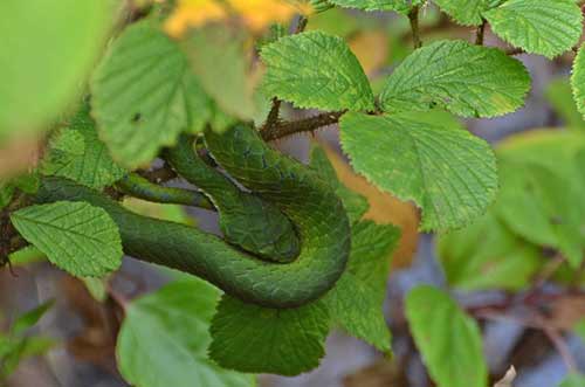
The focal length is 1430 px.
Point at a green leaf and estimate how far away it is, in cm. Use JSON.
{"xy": [424, 164], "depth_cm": 54.8}
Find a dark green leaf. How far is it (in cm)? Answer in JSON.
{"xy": [365, 284], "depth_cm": 69.6}
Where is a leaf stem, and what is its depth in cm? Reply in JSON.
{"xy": [414, 27], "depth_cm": 60.5}
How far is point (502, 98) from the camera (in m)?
0.580
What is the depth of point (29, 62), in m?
0.372
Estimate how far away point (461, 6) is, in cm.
57.3
